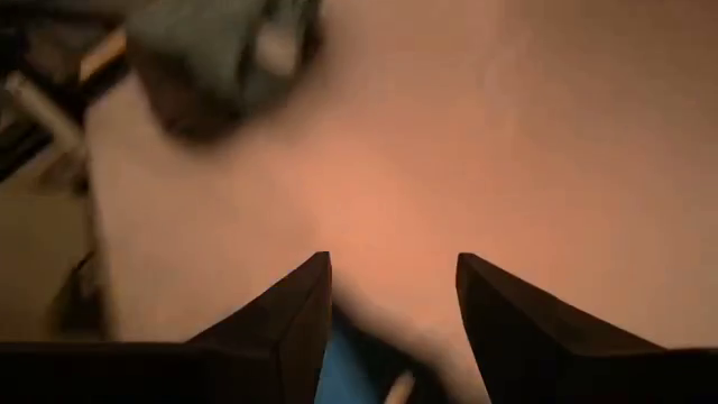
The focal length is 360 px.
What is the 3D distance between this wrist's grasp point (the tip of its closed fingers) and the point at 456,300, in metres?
0.208

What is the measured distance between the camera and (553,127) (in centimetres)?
32.3

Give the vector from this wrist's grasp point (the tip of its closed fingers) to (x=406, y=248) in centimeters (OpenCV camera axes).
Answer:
(3.2, 2.2, 22.2)

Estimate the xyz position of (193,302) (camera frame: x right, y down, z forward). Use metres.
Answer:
(-0.184, 0.109, 0.400)

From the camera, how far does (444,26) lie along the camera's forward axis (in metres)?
0.422

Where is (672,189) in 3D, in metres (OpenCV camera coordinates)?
(0.233, -0.011, 0.269)

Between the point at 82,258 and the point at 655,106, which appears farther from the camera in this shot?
the point at 82,258

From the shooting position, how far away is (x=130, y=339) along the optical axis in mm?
410

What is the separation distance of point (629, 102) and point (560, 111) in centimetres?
5.3

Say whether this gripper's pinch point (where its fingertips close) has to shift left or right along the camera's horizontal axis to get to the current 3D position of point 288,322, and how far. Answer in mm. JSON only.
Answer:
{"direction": "left", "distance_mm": 23}

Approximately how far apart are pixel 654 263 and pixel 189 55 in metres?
0.515

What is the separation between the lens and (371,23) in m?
0.472

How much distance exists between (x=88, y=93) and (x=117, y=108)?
0.091 metres

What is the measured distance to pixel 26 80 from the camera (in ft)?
1.869

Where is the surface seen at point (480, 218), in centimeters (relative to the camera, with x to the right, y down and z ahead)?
(10.5, 1.3, 31.6)

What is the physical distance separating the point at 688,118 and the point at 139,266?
582mm

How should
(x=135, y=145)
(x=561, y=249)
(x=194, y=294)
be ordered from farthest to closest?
1. (x=135, y=145)
2. (x=194, y=294)
3. (x=561, y=249)

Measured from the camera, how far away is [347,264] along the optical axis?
34.7 cm

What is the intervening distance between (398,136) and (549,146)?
14.4 cm

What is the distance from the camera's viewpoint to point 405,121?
389 mm

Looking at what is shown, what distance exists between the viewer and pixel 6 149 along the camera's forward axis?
66.1 cm

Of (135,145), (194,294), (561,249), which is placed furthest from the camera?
(135,145)

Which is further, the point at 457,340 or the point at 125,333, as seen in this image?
the point at 125,333

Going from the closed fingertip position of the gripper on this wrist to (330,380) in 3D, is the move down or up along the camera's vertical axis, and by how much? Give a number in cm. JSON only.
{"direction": "down", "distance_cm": 13.3}

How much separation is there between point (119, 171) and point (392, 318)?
1.599ft

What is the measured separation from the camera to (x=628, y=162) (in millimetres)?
288

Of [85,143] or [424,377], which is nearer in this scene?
[424,377]
